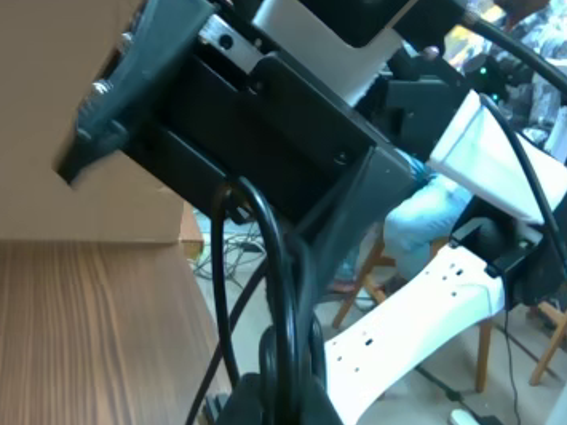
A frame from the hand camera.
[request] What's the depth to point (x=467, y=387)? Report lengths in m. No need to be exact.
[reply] 2.05 metres
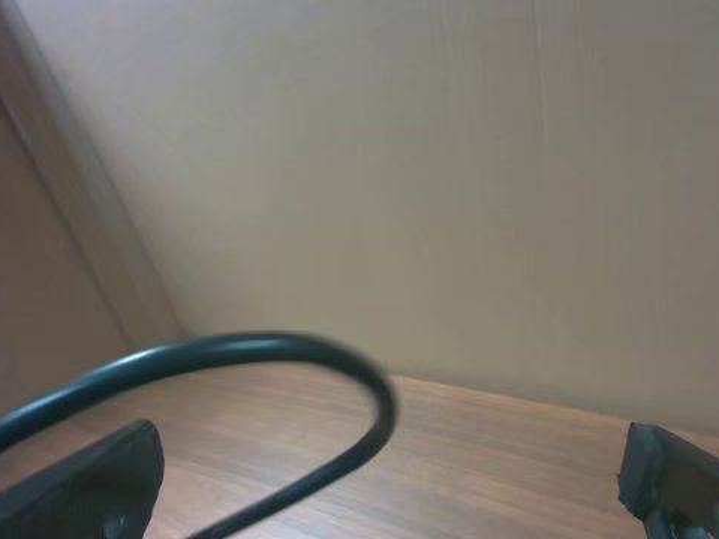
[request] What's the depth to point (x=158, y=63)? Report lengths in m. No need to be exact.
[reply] 0.74 metres
